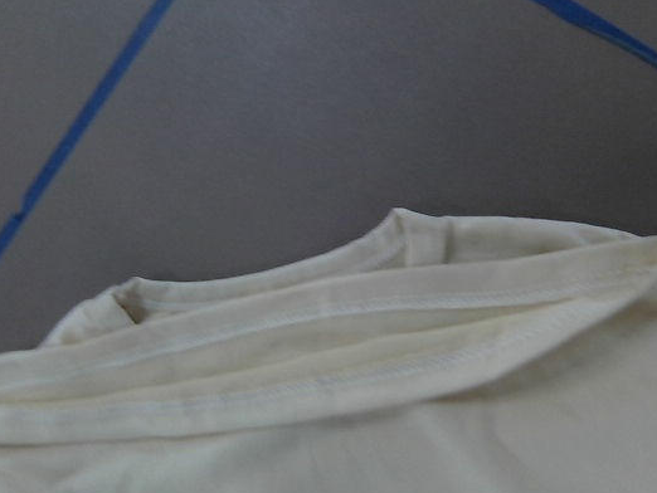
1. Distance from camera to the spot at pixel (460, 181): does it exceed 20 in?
No
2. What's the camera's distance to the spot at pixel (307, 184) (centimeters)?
30.7 cm, roughly.
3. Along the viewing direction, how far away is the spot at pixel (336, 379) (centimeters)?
It's roughly 29.3 cm from the lens.
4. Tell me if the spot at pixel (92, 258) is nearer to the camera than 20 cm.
No
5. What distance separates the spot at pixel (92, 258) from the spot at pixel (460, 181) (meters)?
Close to 0.209 m.
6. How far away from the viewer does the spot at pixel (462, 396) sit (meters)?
Roughly 0.277 m from the viewpoint.
